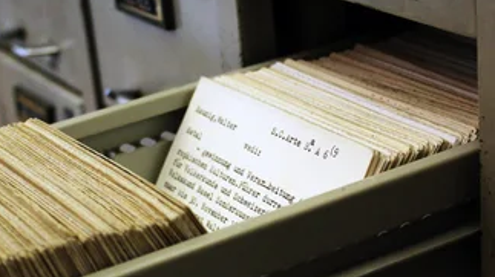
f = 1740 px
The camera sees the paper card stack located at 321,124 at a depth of 97.5 cm.
